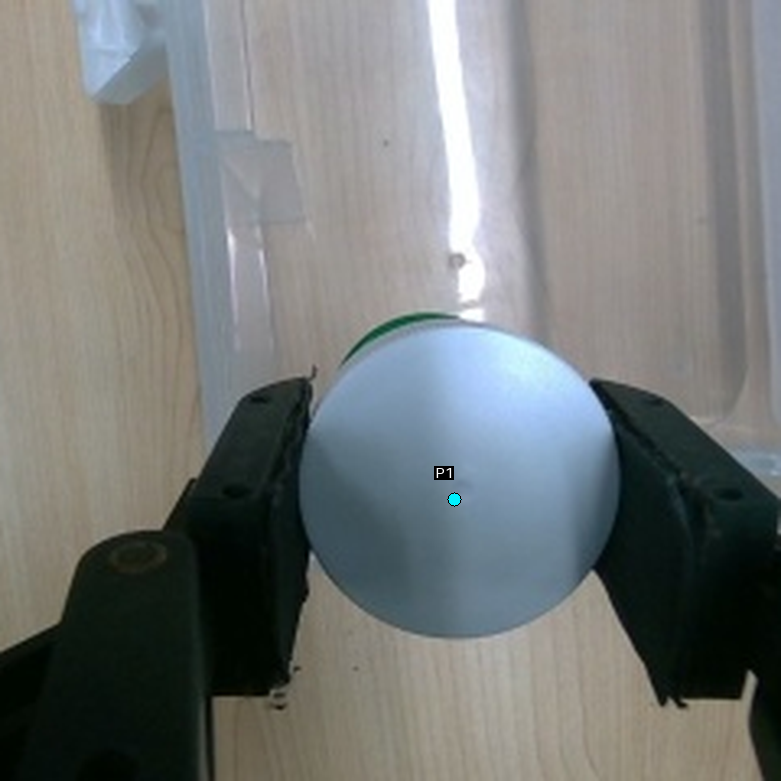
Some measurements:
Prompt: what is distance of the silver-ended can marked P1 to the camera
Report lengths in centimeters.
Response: about 8.7 cm

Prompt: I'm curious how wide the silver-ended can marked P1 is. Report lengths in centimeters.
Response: about 4.0 cm

